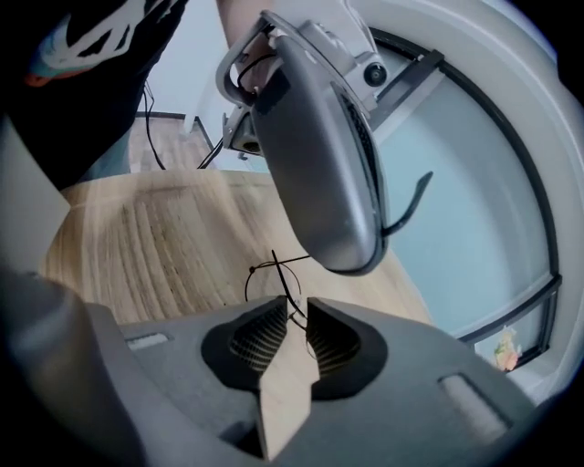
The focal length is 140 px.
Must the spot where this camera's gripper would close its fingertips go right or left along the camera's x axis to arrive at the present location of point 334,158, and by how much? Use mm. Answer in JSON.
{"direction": "right", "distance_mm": 24}

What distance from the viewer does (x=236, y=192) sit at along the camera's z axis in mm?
178

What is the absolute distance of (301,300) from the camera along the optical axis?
0.147 meters

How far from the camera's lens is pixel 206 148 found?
4.469 feet

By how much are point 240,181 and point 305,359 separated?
9.44 inches

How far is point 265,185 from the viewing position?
0.226m

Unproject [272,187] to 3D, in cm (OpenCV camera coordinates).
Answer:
(-3.9, -7.6, 23.3)

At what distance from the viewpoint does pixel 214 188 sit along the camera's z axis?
16.0 centimetres

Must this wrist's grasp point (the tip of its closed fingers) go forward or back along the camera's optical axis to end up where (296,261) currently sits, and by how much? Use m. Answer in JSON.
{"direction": "forward", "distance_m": 0.069}

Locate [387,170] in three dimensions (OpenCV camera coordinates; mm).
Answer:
(585, -386, 742)

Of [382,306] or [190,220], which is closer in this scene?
[190,220]

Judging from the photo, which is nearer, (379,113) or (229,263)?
(229,263)

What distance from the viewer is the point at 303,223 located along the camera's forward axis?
6.6 cm

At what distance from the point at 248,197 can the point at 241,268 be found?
105 mm

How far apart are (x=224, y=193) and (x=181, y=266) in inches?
4.14

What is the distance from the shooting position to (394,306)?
26.5 centimetres

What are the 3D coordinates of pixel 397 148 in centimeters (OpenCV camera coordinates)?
(63.3, -51.2, 66.4)

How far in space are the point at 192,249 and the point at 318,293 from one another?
14.9 cm

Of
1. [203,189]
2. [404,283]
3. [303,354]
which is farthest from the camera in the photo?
[404,283]

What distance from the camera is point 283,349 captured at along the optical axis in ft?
0.340

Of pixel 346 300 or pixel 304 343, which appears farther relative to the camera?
pixel 346 300

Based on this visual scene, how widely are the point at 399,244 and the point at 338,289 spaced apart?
86.2cm

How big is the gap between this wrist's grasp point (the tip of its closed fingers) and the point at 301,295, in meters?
0.051

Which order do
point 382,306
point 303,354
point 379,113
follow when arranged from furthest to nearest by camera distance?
point 379,113, point 382,306, point 303,354

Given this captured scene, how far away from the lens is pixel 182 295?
8.4 cm

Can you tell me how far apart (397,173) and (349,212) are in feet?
3.150

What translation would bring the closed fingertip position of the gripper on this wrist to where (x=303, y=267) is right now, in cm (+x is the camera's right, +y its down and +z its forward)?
(1.8, -0.5, 7.0)
